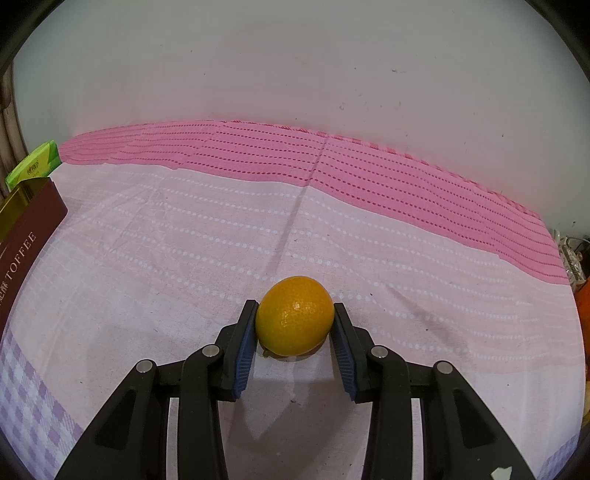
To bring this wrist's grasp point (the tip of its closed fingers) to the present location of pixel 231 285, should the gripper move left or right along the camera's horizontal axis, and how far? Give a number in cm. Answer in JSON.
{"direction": "left", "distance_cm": 3.8}

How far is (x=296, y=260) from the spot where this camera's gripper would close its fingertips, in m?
0.034

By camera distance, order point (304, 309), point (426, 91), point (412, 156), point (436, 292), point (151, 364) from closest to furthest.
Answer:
point (151, 364)
point (304, 309)
point (436, 292)
point (426, 91)
point (412, 156)

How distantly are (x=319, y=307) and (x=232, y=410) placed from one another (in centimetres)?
6.7

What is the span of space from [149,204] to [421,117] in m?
0.343

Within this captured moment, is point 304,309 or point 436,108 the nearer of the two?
point 304,309

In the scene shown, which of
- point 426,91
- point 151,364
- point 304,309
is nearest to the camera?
point 151,364

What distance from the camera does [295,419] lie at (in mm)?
87

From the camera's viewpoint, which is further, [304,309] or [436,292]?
[436,292]

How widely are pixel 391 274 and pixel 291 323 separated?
0.091 m

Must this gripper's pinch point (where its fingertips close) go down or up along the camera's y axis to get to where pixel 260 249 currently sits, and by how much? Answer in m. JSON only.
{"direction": "up", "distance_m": 0.037}

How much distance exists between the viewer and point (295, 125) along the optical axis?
292 mm

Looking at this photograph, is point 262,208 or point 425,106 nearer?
point 262,208

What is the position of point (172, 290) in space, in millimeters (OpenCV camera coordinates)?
(-75, 24, 126)

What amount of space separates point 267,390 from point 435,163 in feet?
1.155

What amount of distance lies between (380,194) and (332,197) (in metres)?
0.055

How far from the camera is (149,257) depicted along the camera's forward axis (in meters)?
0.140

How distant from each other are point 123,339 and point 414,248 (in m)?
0.219

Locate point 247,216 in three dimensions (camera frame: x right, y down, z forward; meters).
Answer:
(-0.035, -0.026, 0.171)

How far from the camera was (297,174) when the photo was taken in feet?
0.704

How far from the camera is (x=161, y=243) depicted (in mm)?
148

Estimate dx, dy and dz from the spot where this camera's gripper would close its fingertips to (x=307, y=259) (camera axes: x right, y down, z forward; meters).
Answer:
(0.008, -0.031, 0.019)

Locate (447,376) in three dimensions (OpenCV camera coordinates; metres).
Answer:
(0.054, 0.044, 0.057)

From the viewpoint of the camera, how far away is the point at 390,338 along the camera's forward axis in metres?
0.118

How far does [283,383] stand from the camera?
0.099 metres

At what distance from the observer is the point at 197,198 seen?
0.182 m

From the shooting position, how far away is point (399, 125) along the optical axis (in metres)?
0.255
